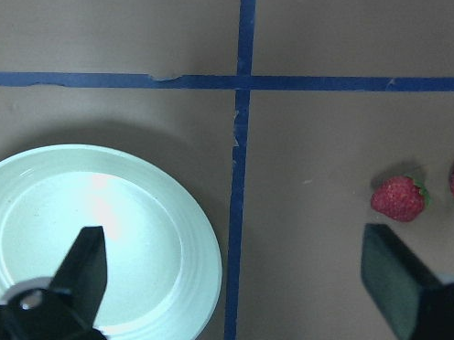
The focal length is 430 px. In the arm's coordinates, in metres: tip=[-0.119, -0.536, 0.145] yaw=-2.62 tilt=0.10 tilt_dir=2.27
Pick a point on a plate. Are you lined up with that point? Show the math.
Plate: at (16, 221)
Going straight down, the gripper lands at: (219, 127)
Error right in the image ≈ -0.149 m
Error up in the image ≈ -0.067 m
Image right, in the arm's axes = (cos(yaw), sin(yaw)) = (cos(-2.62), sin(-2.62)) = (-0.867, -0.498)
Image up, in the arm's axes = (-sin(yaw), cos(yaw)) = (0.498, -0.867)
Move = error right × image right + error up × image up = -0.149 × (-0.867, -0.498) + (-0.067) × (0.498, -0.867) = (0.096, 0.132) m
New position = tip + move = (-0.119, -0.536) + (0.096, 0.132) = (-0.023, -0.404) m
Length of the move = √(0.096² + 0.132²) = 0.163 m
Lined up (within 0.02 m)? 0.163 ≥ 0.02, so no
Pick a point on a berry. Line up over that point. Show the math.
Berry: at (401, 198)
Going straight down, the gripper lands at: (219, 127)
Error right in the image ≈ 0.121 m
Error up in the image ≈ -0.045 m
Image right, in the arm's axes = (cos(yaw), sin(yaw)) = (cos(-2.62), sin(-2.62)) = (-0.867, -0.498)
Image up, in the arm's axes = (-sin(yaw), cos(yaw)) = (0.498, -0.867)
Move = error right × image right + error up × image up = 0.121 × (-0.867, -0.498) + (-0.045) × (0.498, -0.867) = (-0.127, -0.021) m
New position = tip + move = (-0.119, -0.536) + (-0.127, -0.021) = (-0.246, -0.557) m
Length of the move = √((-0.127)² + (-0.021)²) = 0.129 m
Already lined up (within 0.02 m)? 0.129 ≥ 0.02, so no
